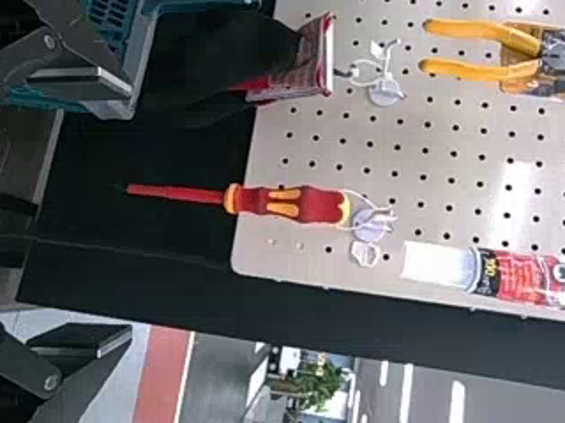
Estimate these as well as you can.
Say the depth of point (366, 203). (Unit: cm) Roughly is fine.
Point (366, 203) sits about 39 centimeters away.
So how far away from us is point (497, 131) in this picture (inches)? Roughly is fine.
Depth: 15 inches.
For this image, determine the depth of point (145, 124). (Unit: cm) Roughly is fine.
About 47 centimeters.
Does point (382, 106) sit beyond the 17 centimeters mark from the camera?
Yes.
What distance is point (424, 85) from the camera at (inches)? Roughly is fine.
About 16 inches.
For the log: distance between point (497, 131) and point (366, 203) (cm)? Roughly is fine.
Best guess: 16 centimeters.
